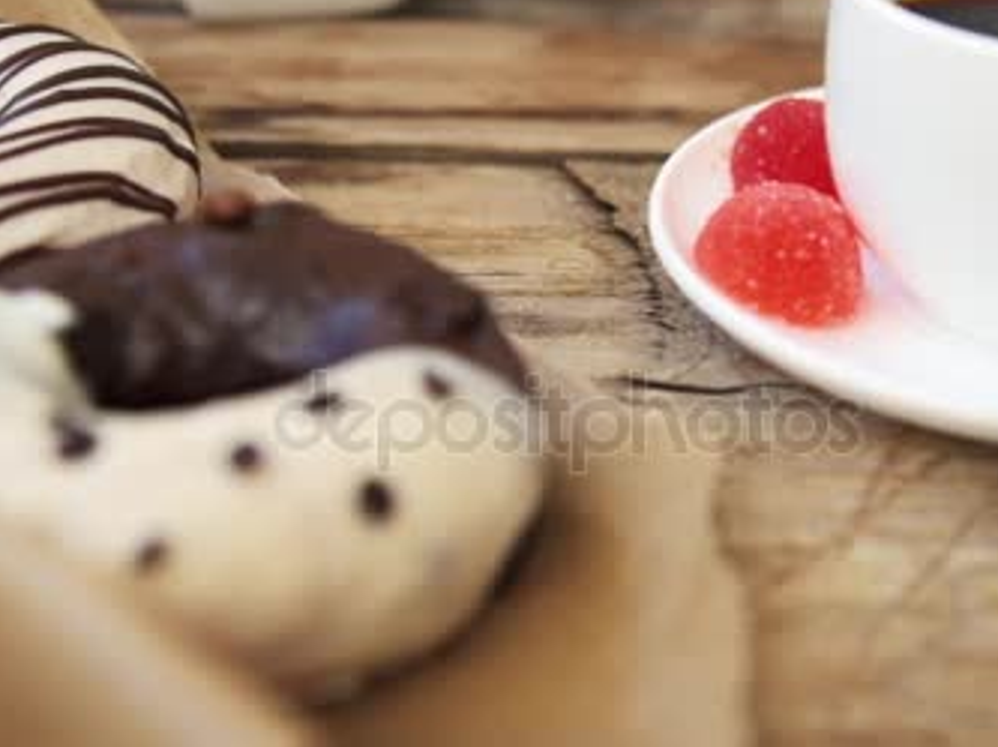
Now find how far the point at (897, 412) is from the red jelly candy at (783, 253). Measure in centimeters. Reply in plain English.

As the crow flies, the red jelly candy at (783, 253) to the point at (897, 412) is 4.0 cm.

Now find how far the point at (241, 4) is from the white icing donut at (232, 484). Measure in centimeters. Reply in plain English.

As the crow flies, the white icing donut at (232, 484) to the point at (241, 4) is 26.4 cm.

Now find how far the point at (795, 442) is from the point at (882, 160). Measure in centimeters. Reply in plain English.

As the crow flies, the point at (882, 160) to the point at (795, 442) is 5.2 cm.

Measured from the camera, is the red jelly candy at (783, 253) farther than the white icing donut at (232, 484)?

yes

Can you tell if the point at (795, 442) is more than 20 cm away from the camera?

yes

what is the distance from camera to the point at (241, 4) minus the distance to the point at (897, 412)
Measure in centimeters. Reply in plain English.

The depth offset of the point at (241, 4) relative to the point at (897, 412) is 18.5 cm.

